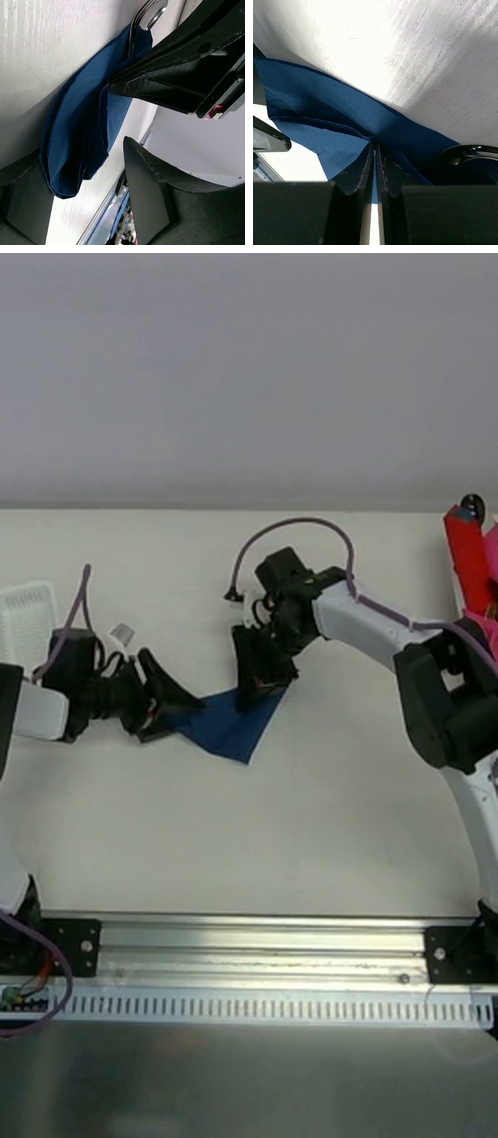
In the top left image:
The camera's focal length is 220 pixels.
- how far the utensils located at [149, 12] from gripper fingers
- about 13.9 cm
